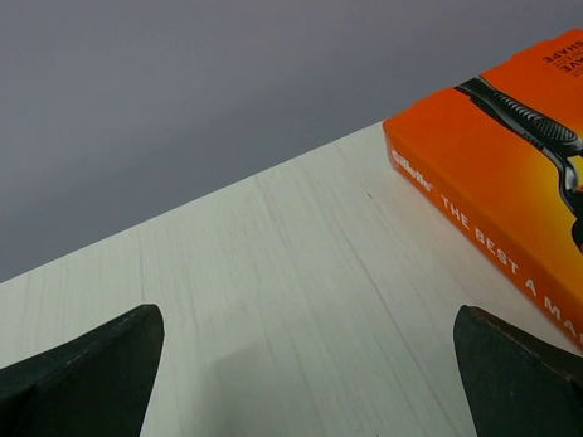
Question: Is the orange pack at (567,159) within a radius of 25 cm around the gripper fingertips?
Answer: yep

